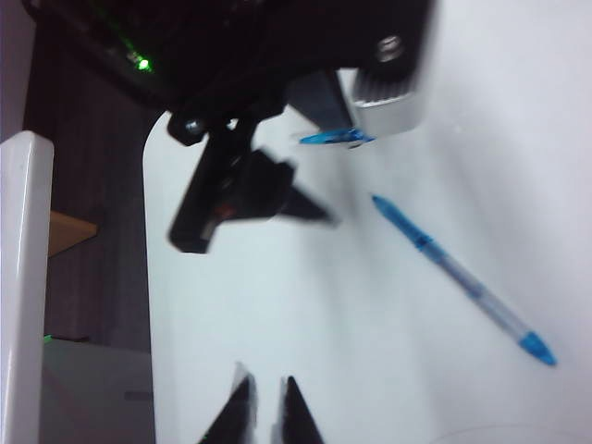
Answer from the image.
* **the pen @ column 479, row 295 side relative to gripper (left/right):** Right
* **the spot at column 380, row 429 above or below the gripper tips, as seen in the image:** Below
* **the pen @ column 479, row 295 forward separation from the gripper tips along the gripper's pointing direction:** 12.0 centimeters
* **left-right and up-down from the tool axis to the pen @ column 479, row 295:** Right 10.6 centimeters, down 7.8 centimeters
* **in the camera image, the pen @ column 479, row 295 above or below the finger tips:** Above
